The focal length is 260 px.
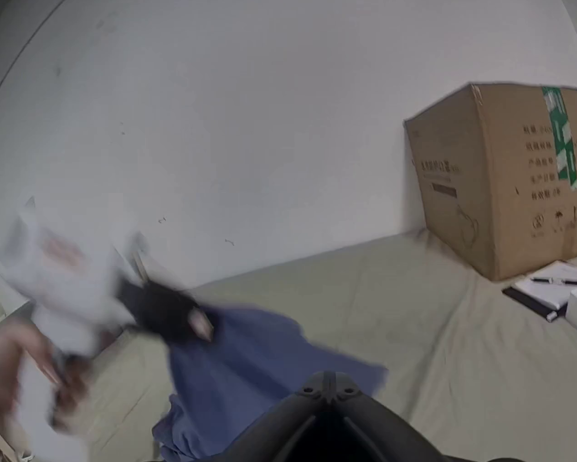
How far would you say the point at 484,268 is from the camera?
0.55 metres

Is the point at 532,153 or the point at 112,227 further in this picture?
the point at 112,227

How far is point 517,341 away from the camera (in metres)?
0.30

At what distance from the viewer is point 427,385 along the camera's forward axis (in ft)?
1.03

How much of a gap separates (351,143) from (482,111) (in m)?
0.66

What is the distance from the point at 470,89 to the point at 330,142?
2.254 ft

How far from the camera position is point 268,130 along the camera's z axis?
1102 millimetres

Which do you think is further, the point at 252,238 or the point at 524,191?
the point at 252,238

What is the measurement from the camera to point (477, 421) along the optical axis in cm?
21.5

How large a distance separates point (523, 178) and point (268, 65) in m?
1.07

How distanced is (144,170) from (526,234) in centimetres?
158.0

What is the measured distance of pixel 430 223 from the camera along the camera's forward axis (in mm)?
996

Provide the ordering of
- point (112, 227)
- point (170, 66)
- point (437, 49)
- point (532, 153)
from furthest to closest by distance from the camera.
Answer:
1. point (112, 227)
2. point (170, 66)
3. point (437, 49)
4. point (532, 153)

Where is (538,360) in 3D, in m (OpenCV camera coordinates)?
(0.399, 0.198, 0.244)

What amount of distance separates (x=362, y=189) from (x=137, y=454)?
3.834 feet

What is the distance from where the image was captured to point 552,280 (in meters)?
0.37

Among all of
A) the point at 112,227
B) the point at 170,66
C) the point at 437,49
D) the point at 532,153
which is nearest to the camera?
the point at 532,153

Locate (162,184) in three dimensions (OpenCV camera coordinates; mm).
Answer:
(-643, -249, 1238)

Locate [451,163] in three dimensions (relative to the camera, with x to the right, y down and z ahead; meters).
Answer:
(0.465, -0.212, 0.645)

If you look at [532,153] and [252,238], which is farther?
[252,238]

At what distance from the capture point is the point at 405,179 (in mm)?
1055

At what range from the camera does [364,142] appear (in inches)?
41.34

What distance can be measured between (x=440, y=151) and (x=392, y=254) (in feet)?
1.31
